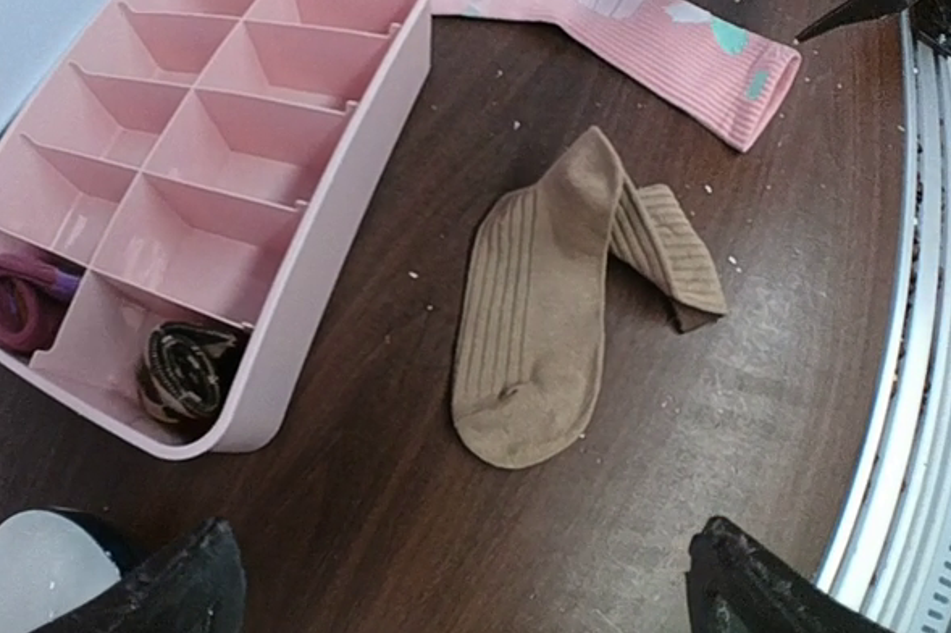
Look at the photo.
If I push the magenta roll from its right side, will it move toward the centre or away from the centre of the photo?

away from the centre

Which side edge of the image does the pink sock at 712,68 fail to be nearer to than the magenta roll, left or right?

left

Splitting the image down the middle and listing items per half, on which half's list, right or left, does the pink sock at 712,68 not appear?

left

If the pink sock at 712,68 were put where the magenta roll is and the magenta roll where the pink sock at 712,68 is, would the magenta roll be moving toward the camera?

no

